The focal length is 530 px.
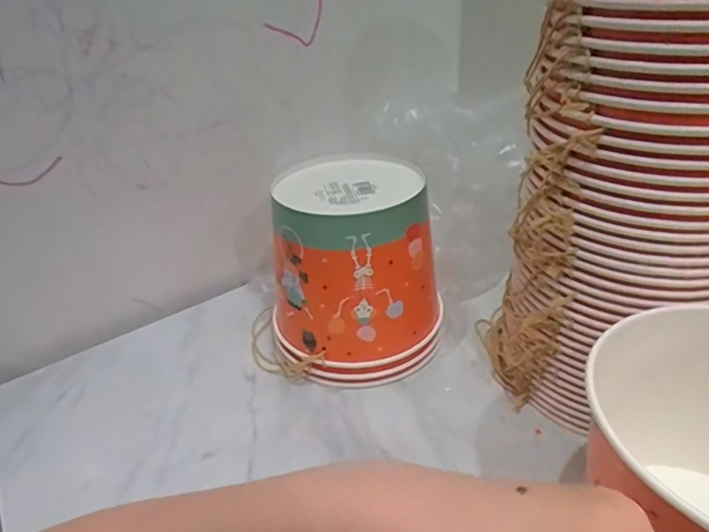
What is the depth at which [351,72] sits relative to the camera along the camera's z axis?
58.0cm

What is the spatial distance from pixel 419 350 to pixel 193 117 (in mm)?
311

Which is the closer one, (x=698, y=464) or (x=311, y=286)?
(x=698, y=464)

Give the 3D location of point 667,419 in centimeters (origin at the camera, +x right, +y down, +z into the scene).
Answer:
(19.6, 9.6, 33.1)

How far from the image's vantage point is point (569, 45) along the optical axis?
0.968 feet

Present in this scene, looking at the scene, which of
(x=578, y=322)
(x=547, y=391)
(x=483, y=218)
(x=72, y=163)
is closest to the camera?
(x=578, y=322)

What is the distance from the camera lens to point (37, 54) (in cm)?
43.2

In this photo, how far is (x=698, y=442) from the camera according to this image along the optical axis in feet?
1.10

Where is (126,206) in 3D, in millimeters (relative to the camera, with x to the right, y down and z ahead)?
(-229, -60, 530)

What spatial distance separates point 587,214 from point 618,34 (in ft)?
0.34

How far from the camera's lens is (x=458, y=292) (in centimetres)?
53.8

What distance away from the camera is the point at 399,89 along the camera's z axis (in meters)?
0.61

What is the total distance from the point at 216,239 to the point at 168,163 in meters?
0.10

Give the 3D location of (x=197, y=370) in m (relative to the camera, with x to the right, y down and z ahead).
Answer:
(-0.147, 0.098, 0.495)

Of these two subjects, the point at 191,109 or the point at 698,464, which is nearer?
the point at 698,464

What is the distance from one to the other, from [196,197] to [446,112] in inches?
12.25

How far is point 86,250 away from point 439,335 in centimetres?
36.0

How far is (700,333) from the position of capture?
1.035 ft

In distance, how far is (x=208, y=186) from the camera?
22.25 inches

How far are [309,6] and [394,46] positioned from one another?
0.12 meters

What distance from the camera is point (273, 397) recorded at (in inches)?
18.37

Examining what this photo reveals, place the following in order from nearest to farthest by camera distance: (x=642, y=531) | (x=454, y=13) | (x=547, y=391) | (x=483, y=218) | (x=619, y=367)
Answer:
1. (x=642, y=531)
2. (x=619, y=367)
3. (x=547, y=391)
4. (x=483, y=218)
5. (x=454, y=13)

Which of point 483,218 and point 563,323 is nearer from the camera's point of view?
point 563,323
